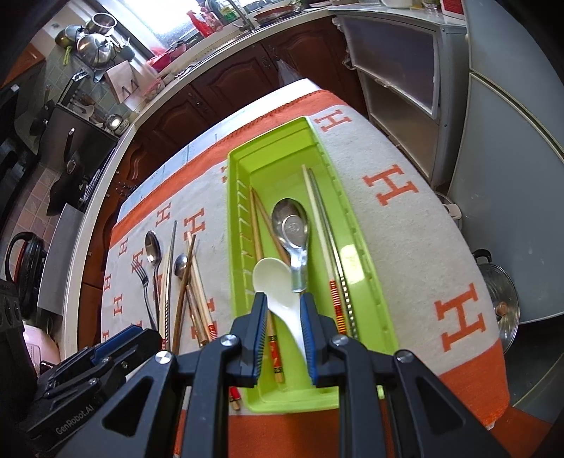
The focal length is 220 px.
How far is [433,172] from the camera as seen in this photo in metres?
0.65

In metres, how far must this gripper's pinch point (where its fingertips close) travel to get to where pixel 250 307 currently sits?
0.07

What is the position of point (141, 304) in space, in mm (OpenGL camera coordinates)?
(-245, -107, -304)

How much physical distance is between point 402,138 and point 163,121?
1132mm

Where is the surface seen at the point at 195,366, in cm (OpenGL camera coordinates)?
(-3.3, -4.6, -6.6)

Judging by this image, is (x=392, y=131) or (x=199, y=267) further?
(x=392, y=131)

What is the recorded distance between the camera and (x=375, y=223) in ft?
0.64

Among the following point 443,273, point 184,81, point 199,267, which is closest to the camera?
point 443,273

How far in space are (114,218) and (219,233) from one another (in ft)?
1.93

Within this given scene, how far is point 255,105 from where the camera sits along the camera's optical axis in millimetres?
413

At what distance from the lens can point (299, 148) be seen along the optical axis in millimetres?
275

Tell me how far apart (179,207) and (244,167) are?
0.15m

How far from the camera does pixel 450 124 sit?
42.4 cm

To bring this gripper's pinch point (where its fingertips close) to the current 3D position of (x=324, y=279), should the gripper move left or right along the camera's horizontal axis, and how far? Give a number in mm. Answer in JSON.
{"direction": "right", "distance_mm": 37}

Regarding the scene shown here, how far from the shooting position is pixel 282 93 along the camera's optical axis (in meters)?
0.39

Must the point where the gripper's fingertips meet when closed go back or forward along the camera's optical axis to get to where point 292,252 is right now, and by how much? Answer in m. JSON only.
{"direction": "forward", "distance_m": 0.076}

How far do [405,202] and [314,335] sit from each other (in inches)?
6.77

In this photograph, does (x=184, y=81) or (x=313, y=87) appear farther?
(x=184, y=81)

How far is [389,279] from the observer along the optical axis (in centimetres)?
17.0

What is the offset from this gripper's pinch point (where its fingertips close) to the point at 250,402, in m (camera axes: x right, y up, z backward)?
(-0.026, -0.087, -0.003)

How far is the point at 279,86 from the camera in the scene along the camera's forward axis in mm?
829

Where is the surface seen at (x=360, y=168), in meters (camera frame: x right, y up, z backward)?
(0.090, 0.086, -0.227)

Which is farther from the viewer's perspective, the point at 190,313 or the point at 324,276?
the point at 190,313

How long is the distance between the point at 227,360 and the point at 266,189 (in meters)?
0.23

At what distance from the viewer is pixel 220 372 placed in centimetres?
6.1

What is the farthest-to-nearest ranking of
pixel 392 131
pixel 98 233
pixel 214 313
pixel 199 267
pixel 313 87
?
pixel 392 131 > pixel 98 233 > pixel 313 87 > pixel 199 267 > pixel 214 313

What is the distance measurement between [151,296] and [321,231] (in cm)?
28.8
